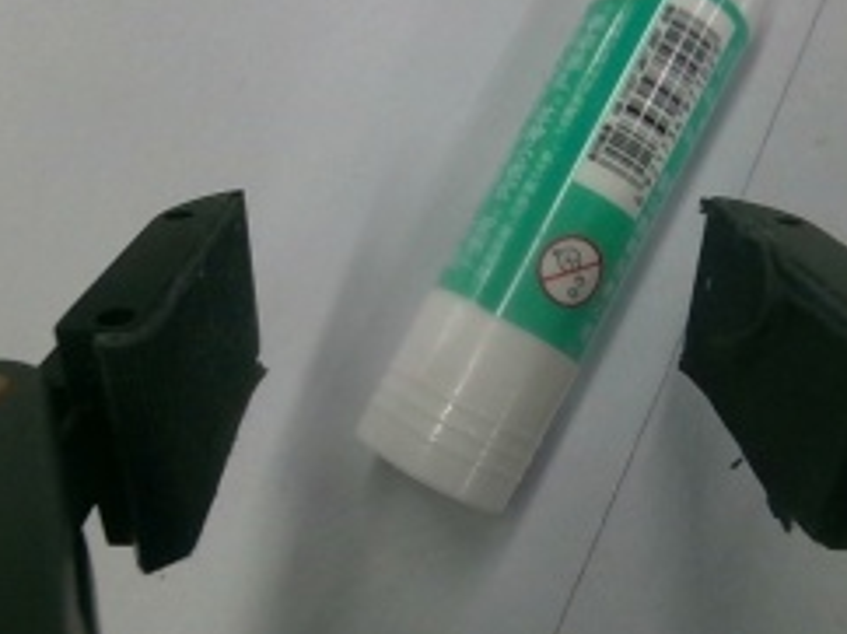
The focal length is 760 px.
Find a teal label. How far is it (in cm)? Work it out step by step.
Position in the image: (617, 120)
Opposite edges: (534, 113), (670, 186)
Size in pixels = √((670 - 534)² + (186 - 113)²) = 154 px
Real size ≈ 2.3 cm
Depth = focal length × real size / size in pixels = 760 × 2.3 / 154 = 11.4 cm
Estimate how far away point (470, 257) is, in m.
0.111
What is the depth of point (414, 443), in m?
0.107
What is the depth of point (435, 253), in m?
0.131
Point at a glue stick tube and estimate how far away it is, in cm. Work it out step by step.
Position in the image: (467, 401)
Opposite edges: (511, 151), (647, 224)
Size in pixels = √((647 - 511)² + (224 - 151)²) = 154 px
Real size ≈ 2.3 cm
Depth = focal length × real size / size in pixels = 760 × 2.3 / 154 = 11.4 cm
